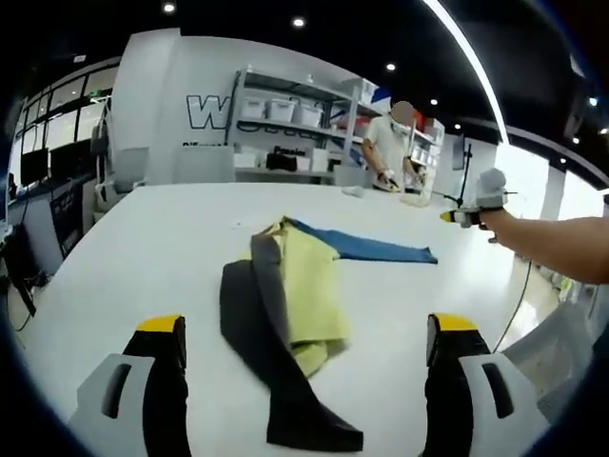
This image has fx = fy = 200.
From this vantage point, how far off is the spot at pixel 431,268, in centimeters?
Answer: Roughly 43.8 centimeters.
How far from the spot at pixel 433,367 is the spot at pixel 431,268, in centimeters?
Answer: Looks like 45.6 centimeters.
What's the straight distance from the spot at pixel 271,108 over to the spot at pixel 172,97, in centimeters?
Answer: About 132.2 centimeters apart.
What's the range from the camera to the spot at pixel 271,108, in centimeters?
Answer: The spot at pixel 271,108 sits about 187.0 centimeters away.
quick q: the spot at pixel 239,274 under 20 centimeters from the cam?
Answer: No
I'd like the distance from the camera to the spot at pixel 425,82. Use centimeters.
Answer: 276.9 centimeters from the camera.
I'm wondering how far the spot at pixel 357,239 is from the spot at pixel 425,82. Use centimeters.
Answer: It comes to 433.3 centimeters.
